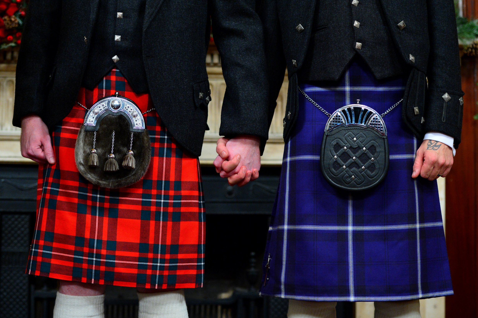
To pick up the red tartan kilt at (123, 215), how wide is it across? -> 0.48 meters
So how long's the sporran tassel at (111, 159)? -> 0.10 meters
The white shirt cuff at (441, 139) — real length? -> 0.08 meters
